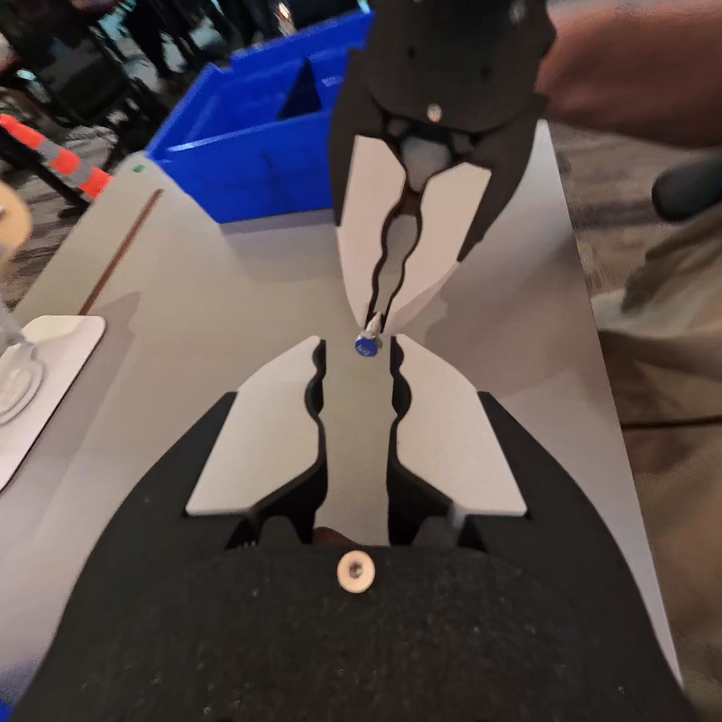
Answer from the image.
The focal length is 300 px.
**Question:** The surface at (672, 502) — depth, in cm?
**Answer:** 21.4 centimeters

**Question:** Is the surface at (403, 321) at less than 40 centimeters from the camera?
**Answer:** yes

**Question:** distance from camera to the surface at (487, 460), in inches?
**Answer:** 2.8 inches

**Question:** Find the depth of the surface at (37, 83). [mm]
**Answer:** 1791 millimeters

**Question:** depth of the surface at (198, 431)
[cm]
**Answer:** 8.0 centimeters

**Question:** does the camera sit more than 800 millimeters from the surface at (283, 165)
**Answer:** no

